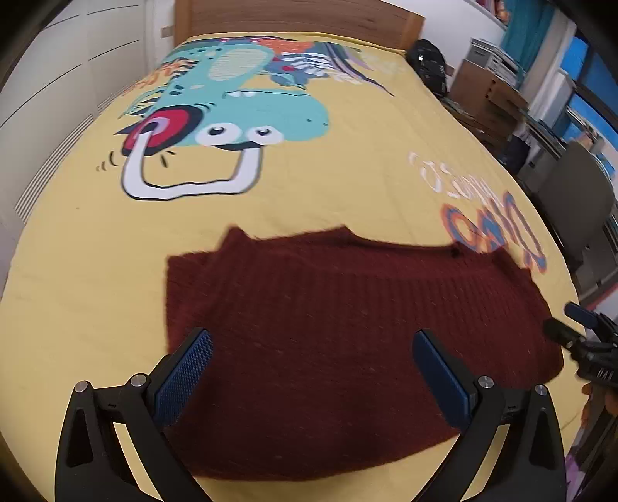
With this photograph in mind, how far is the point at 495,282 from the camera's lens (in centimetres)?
25.2

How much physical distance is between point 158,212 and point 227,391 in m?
0.232

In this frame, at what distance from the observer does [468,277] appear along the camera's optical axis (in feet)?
0.838

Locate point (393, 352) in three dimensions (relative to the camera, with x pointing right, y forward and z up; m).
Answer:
(0.078, 0.203, -0.086)

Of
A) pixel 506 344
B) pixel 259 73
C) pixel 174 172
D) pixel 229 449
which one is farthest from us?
pixel 259 73

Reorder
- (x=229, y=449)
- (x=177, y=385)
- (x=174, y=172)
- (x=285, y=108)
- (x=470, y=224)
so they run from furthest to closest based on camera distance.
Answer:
(x=285, y=108) → (x=470, y=224) → (x=174, y=172) → (x=229, y=449) → (x=177, y=385)

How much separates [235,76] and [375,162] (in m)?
0.583

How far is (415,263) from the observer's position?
10.27 inches

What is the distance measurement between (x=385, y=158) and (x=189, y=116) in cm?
41.3

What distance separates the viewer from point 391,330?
21.3cm

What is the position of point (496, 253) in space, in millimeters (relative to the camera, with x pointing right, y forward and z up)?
(276, 274, 11)

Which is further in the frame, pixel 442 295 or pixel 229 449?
pixel 442 295

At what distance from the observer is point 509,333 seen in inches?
8.19

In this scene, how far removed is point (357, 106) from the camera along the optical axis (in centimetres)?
52.2

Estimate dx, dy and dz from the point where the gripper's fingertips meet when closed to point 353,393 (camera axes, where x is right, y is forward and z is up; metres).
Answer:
(0.038, 0.049, -0.080)

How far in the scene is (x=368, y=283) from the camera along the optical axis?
0.778 ft

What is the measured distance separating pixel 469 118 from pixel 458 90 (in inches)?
13.24

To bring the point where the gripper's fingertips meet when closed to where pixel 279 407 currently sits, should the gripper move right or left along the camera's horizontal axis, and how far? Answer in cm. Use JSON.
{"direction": "left", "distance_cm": 2.4}

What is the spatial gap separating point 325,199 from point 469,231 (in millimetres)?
245

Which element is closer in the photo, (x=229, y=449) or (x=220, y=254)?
(x=229, y=449)

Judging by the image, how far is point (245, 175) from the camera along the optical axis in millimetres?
309

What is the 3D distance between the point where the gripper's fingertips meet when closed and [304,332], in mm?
79

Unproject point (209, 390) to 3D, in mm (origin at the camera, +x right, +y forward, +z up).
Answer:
(-78, 153, -101)

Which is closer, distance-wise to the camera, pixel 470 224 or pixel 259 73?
pixel 470 224

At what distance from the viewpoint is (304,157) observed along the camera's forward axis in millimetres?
350

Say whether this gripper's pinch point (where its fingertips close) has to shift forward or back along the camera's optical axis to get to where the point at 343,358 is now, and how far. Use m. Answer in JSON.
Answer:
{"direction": "forward", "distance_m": 0.068}

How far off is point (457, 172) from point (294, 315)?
1.606 feet
